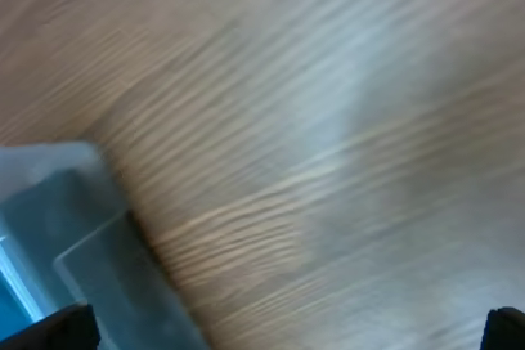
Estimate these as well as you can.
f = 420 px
From the wrist camera, does the container near (x=126, y=294) show up left or right of the gripper?
=> left
how much further does the gripper need to advance to be level with the container near (x=126, y=294)
(Unit: cm)
=> 18 centimetres
